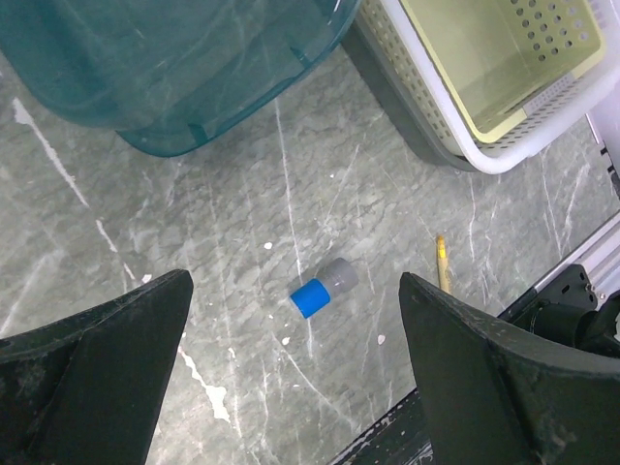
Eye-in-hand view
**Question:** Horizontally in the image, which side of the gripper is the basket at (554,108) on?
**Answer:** right

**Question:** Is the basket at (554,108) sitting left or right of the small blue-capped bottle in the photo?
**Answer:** right

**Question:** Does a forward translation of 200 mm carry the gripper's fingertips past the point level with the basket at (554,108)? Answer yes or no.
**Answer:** No.

